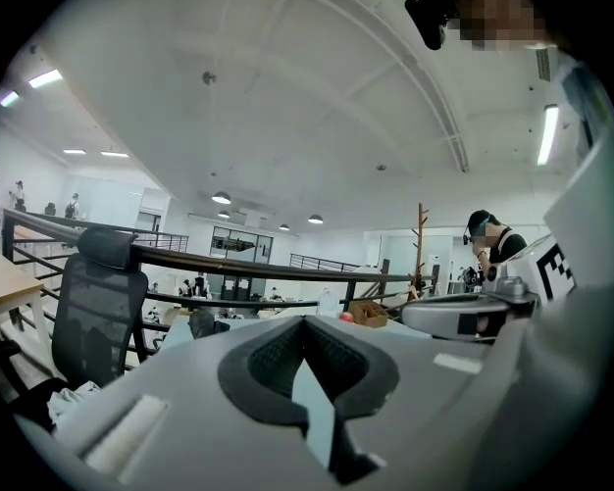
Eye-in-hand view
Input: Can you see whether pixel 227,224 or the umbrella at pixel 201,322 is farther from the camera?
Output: pixel 227,224
